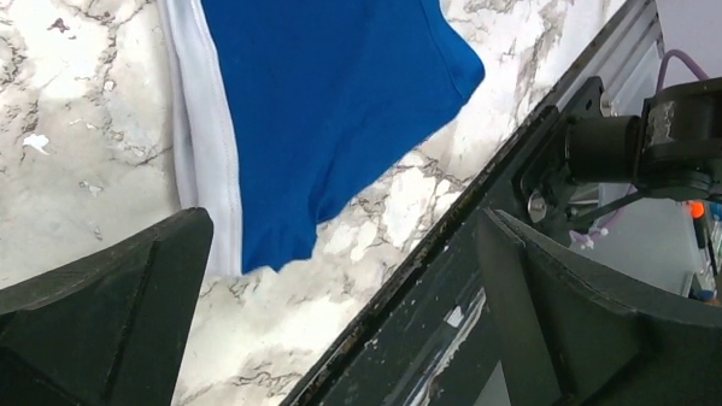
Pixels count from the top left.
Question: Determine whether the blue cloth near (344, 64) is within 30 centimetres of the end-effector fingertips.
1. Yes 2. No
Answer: 1

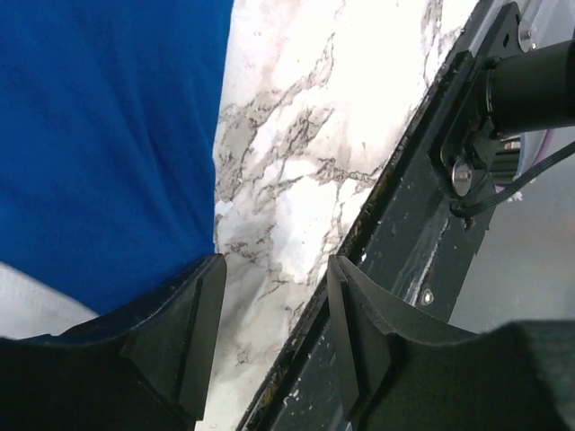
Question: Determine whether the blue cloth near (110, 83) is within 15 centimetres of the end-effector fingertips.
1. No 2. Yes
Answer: 2

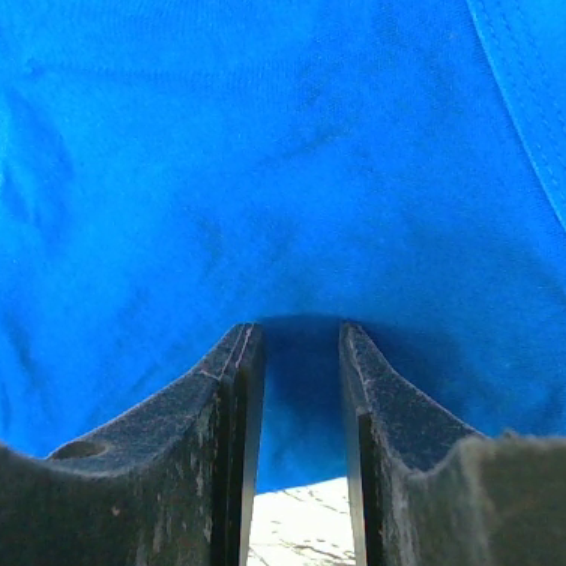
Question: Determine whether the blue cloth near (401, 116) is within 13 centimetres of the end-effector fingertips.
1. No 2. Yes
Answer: 2

